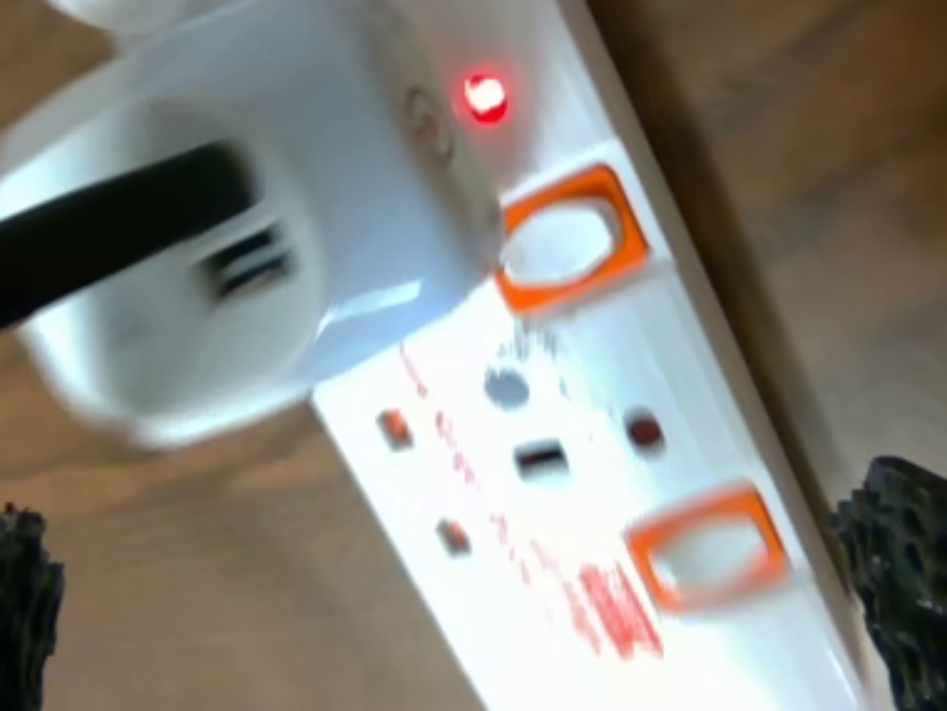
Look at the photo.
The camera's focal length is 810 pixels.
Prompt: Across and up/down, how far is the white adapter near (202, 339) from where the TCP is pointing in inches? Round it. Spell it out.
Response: One inch left / one inch up.

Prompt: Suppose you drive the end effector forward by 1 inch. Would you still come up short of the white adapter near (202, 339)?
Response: No.

